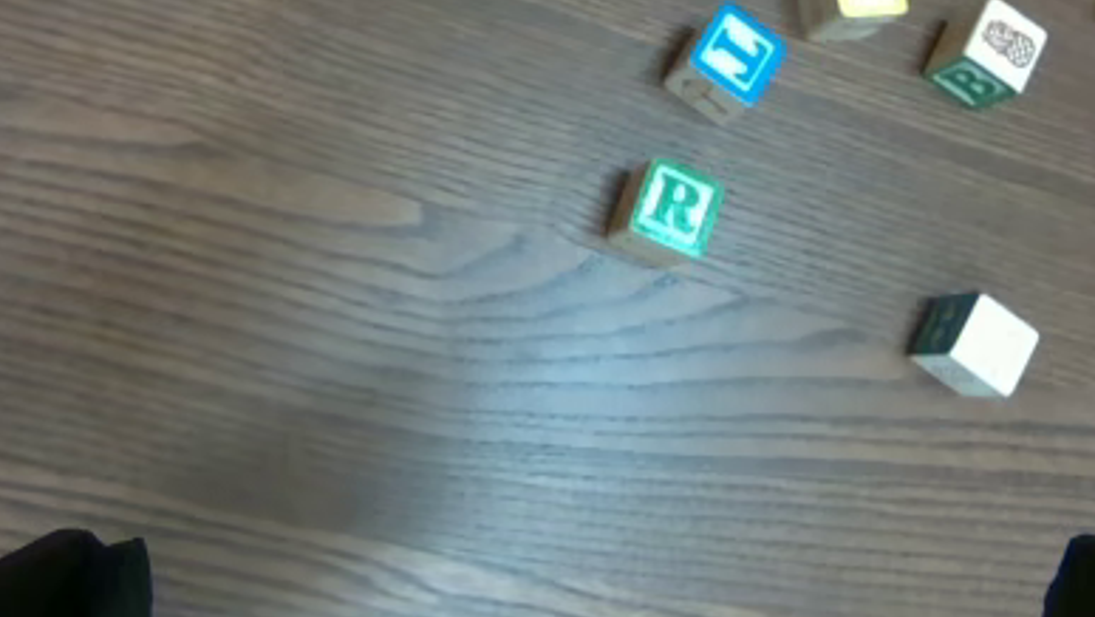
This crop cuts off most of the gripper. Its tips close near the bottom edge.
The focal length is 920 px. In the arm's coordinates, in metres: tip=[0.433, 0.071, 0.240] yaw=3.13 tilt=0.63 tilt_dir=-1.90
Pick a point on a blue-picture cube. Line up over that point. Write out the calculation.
Blue-picture cube: at (728, 58)
Spot straight below the gripper: (399, 447)
Gap right in the picture ~ 0.114 m
Gap up in the picture ~ 0.145 m
Picture right, in the arm's axes = (cos(yaw), sin(yaw)) = (cos(3.13), sin(3.13)) = (-1.000, 0.012)
Picture up, in the arm's axes = (-sin(yaw), cos(yaw)) = (-0.012, -1.000)
Move = gap right * picture right + gap up * picture up = 0.114 * (-1.000, 0.012) + 0.145 * (-0.012, -1.000) = (-0.116, -0.144) m
Target = tip + move = (0.433, 0.071) + (-0.116, -0.144) = (0.317, -0.073) m
Length of the move = sqrt((-0.116)**2 + (-0.144)**2) = 0.185 m
Lined up to begin with (within 0.02 m)? 0.185 >= 0.02, so no
